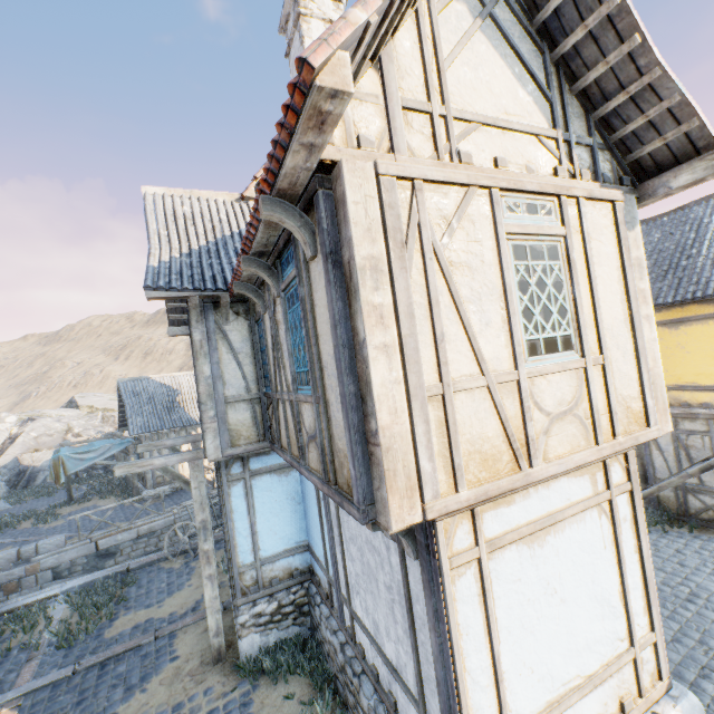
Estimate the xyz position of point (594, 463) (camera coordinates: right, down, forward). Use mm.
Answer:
(2682, 1205, 4039)

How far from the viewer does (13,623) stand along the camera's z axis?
8.87 m

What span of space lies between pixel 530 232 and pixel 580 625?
13.8 ft

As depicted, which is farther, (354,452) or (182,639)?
(182,639)

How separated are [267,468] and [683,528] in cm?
1080

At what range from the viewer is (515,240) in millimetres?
3617

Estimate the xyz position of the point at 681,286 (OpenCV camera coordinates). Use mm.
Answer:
(8156, -1783, 8984)

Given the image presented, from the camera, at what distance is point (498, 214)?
349cm

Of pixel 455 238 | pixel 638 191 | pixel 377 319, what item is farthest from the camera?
pixel 638 191

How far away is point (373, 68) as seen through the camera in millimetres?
3207

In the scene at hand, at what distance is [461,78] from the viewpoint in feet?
11.9

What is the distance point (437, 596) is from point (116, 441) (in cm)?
2093

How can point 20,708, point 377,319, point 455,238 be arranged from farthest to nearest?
point 20,708 → point 455,238 → point 377,319

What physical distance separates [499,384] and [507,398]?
0.16m

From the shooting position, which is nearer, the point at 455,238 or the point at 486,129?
the point at 455,238

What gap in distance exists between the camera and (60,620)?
8.84 m

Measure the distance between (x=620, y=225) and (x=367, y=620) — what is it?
606cm

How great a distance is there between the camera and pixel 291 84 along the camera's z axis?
7.07 feet

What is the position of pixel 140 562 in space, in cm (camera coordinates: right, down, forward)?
(-680, 645, 1119)

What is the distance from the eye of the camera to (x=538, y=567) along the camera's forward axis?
12.0ft

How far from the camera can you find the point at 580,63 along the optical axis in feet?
13.5

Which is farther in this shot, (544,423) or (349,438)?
(544,423)

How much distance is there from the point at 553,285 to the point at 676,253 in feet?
30.7
